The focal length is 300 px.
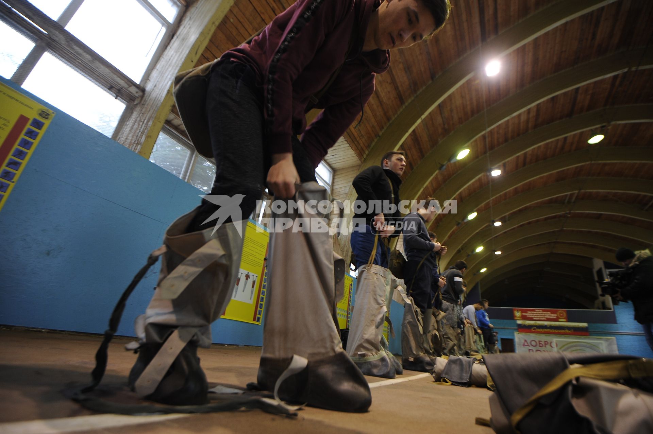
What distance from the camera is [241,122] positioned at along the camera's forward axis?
2.86ft

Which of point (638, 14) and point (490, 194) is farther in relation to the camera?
point (490, 194)

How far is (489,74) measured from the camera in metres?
6.39

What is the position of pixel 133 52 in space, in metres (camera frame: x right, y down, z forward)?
(-2.48, -2.12, 3.81)

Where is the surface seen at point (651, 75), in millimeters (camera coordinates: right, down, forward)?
(8314, -3625, 7578)

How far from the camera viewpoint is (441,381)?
1934mm

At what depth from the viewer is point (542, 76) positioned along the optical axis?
7320mm

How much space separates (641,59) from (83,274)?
10.9m

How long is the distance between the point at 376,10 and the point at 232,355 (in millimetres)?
2190

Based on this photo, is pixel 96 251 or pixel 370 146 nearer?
pixel 96 251

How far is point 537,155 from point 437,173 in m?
3.80

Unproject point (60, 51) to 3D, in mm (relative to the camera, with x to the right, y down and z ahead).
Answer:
(-2815, -1758, 3141)

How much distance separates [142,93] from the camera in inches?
151

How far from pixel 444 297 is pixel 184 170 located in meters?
4.65

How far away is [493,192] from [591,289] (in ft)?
54.1

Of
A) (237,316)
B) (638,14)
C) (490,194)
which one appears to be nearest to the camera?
(237,316)

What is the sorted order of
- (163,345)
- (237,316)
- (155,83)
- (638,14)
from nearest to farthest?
(163,345), (237,316), (155,83), (638,14)

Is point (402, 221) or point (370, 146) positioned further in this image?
point (370, 146)

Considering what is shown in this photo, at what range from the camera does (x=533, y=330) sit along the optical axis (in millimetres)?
15203

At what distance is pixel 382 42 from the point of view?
1123 mm

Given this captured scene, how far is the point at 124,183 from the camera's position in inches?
81.4

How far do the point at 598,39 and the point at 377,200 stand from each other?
8220 millimetres

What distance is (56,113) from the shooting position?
5.90ft
